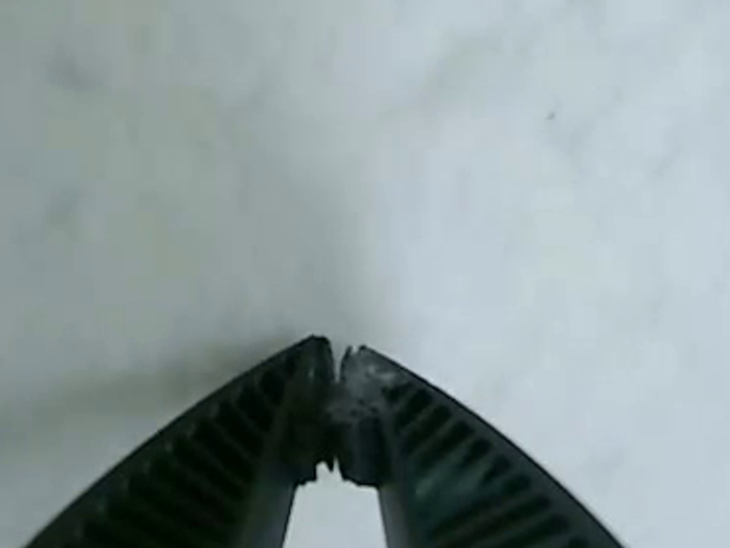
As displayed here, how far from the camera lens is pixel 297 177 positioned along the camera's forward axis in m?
0.14

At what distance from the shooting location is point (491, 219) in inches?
5.83

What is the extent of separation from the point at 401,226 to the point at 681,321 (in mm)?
57

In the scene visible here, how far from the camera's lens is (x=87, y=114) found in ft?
0.43

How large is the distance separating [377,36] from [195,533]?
8.0cm

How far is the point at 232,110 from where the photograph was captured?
135 mm

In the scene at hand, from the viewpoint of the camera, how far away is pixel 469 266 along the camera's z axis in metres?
0.15

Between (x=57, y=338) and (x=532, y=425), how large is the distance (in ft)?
0.27

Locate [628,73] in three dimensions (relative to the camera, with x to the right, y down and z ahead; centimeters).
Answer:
(4.5, -3.4, 14.9)

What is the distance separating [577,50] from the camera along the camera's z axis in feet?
0.48

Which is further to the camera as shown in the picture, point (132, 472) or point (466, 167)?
point (466, 167)

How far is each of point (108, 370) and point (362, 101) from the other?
5.7 cm

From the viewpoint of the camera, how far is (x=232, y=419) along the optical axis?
0.379ft

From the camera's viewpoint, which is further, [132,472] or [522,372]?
[522,372]

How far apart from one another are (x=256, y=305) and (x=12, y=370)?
37 mm

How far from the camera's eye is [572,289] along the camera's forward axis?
154mm

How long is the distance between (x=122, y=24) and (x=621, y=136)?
0.08 metres

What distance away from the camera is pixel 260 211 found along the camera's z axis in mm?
139

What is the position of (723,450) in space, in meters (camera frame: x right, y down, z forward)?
(0.069, 0.034, 0.169)

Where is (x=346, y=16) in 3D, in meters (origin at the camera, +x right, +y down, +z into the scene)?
(-0.003, -0.040, 0.137)
